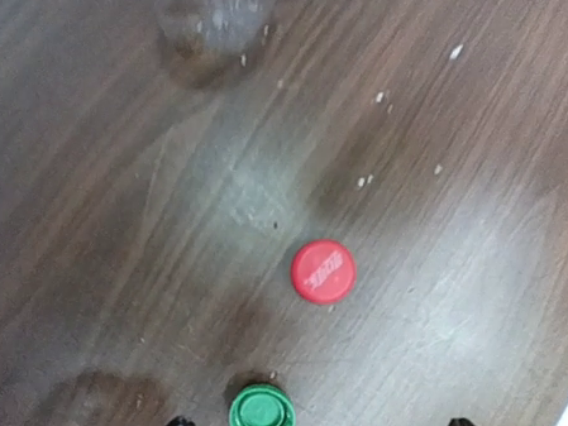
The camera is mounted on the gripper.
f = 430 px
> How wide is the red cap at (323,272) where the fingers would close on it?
3 cm.
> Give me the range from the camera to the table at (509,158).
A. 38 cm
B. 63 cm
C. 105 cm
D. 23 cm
D. 23 cm
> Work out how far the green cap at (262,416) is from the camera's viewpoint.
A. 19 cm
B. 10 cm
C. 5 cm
A. 19 cm
